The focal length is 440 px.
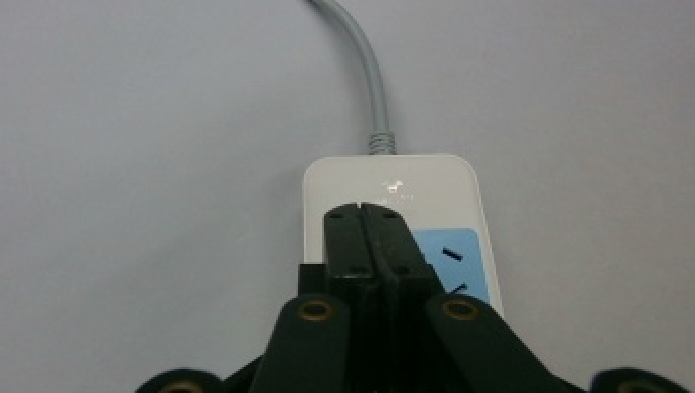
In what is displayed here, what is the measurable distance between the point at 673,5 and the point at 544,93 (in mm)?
114

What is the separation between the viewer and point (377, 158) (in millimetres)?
184

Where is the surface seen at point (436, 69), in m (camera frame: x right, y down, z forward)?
(0.048, -0.069, 0.243)

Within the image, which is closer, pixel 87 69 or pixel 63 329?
pixel 63 329

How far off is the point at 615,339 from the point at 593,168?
0.083m

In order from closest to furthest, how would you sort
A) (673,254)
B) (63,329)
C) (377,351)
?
(377,351), (63,329), (673,254)

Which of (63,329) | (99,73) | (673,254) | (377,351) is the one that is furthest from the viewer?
(99,73)

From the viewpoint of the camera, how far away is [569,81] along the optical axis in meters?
0.245

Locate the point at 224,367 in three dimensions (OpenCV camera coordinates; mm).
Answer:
(-49, 69, 170)

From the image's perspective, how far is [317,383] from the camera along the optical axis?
5.6cm

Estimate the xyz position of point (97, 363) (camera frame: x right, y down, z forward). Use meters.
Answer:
(-0.100, 0.067, 0.168)

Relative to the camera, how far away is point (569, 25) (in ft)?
0.864

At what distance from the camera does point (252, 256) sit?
0.626 feet

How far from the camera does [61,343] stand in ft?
0.557

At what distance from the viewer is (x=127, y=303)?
178mm

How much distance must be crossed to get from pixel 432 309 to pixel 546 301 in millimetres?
142

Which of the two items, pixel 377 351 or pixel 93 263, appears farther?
pixel 93 263

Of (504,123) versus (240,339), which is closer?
(240,339)

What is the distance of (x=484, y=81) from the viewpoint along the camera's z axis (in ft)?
0.793

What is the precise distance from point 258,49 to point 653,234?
0.217 metres

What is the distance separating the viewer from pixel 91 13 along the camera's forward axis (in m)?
0.244

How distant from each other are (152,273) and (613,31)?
0.928ft

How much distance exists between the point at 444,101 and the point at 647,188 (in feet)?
0.352
